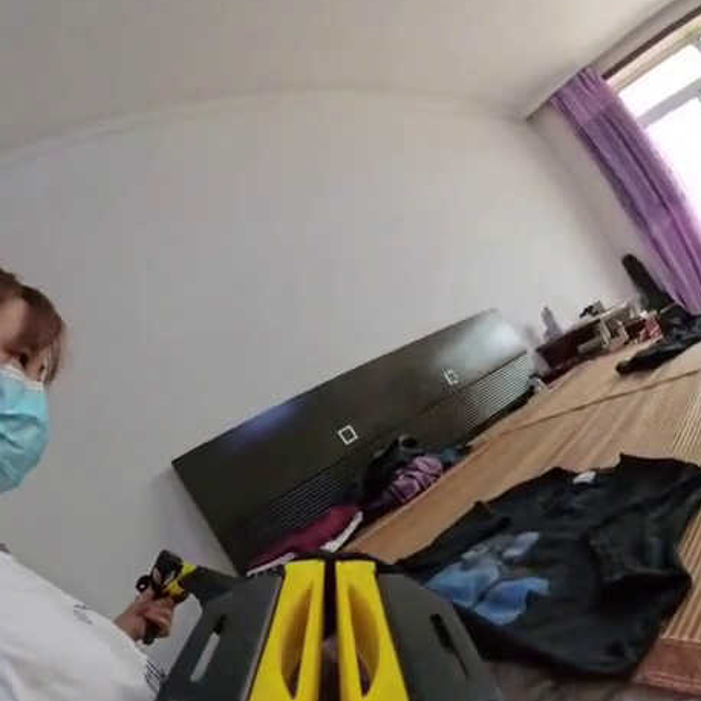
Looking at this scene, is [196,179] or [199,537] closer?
[199,537]

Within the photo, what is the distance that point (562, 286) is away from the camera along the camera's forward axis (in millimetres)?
5209

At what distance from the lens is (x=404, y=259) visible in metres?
4.13

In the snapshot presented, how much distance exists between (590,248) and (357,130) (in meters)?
3.65

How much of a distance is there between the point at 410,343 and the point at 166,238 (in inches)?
83.41

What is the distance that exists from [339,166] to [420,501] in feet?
11.16

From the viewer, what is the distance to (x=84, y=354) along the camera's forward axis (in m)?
2.62

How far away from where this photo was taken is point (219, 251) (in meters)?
3.34

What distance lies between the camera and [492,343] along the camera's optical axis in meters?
4.13

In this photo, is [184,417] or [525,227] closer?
[184,417]

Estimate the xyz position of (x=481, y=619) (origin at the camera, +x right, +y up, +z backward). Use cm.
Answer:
(31.7, -58.7, -83.0)

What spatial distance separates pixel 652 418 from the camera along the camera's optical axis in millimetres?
1447

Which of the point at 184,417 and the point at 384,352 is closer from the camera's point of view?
the point at 184,417

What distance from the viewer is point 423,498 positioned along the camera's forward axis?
2.19 m

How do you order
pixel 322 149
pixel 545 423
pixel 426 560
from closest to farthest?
1. pixel 426 560
2. pixel 545 423
3. pixel 322 149

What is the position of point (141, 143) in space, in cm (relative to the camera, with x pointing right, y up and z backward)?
(-171.6, 194.2, -348.6)

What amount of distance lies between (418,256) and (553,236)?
2.52 metres

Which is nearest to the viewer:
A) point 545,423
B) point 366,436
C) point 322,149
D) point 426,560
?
point 426,560

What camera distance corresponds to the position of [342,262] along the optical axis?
3791 millimetres

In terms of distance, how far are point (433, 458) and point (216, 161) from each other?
307.8 cm

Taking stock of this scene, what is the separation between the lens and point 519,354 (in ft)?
13.87

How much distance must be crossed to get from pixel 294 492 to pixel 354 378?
3.335 feet

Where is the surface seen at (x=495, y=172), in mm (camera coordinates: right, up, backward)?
(1852, 2432, -5580)
